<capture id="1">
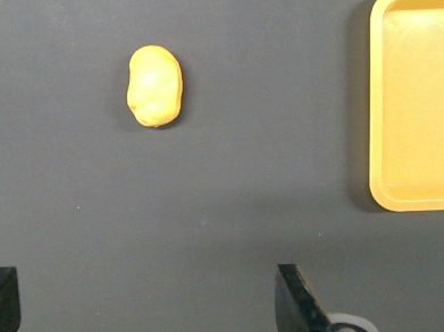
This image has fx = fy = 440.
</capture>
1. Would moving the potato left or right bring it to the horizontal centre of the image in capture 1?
right
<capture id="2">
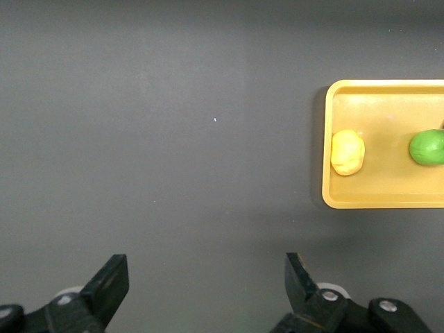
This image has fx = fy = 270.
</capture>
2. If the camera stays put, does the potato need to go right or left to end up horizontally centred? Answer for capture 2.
left
